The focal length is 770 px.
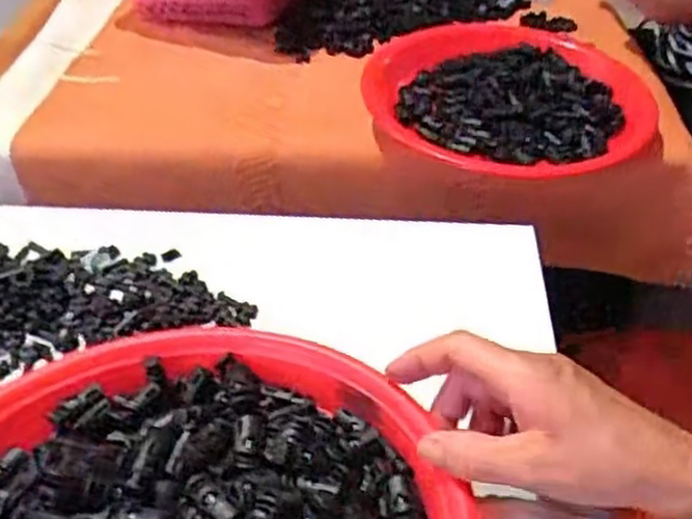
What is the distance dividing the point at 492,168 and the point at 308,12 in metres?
0.36

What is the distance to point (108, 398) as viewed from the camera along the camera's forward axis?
1.347 ft

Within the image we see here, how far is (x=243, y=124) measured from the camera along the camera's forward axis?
2.342 feet

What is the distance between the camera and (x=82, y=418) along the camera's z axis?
1.312 ft

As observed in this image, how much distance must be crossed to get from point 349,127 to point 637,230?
0.984ft

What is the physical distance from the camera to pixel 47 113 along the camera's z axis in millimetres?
731

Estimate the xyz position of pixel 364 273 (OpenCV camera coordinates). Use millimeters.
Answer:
(16, 12, 598)

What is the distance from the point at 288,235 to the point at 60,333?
17.5 centimetres

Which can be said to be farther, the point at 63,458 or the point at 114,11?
the point at 114,11

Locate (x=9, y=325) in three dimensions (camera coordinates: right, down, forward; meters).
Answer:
(-0.190, 0.040, 0.476)

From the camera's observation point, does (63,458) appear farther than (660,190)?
No

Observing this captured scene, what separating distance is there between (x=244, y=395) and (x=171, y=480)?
2.50 inches

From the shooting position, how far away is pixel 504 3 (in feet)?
3.21

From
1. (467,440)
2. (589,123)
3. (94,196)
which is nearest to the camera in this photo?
(467,440)

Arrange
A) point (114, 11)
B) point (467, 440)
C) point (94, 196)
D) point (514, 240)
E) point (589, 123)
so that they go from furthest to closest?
point (114, 11), point (94, 196), point (589, 123), point (514, 240), point (467, 440)

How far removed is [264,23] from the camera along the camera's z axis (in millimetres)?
872

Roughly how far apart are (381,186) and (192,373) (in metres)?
0.34

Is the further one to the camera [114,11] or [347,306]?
[114,11]

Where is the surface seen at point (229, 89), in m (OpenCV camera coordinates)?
(-0.102, -0.154, 0.749)

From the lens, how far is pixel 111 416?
40.1 centimetres

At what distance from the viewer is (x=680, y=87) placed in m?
0.88

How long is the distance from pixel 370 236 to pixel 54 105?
13.35 inches

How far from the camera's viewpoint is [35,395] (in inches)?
16.10
